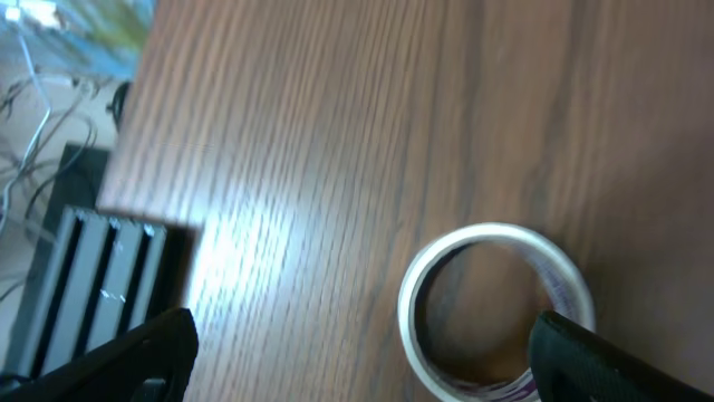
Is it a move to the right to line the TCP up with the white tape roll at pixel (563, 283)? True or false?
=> true
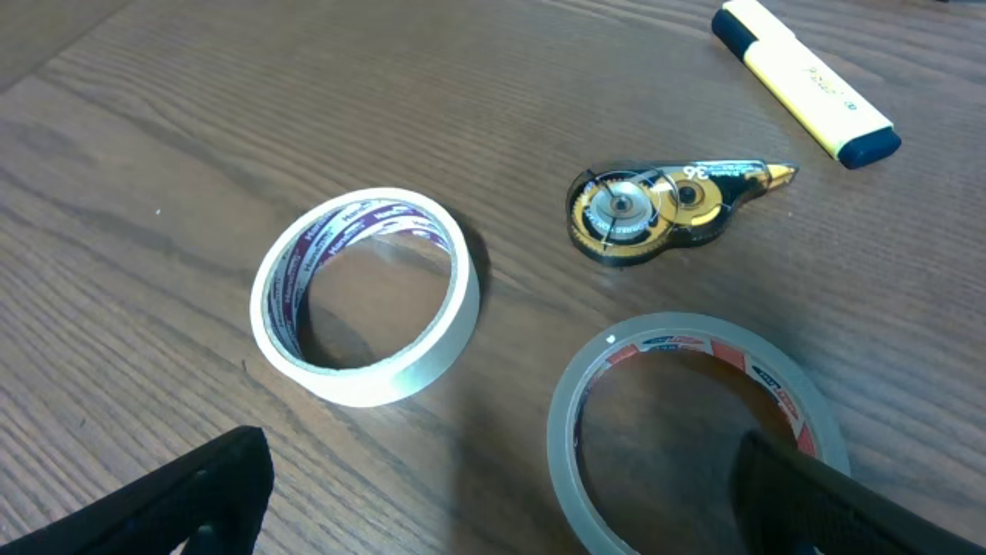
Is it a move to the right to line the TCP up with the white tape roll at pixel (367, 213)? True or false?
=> false
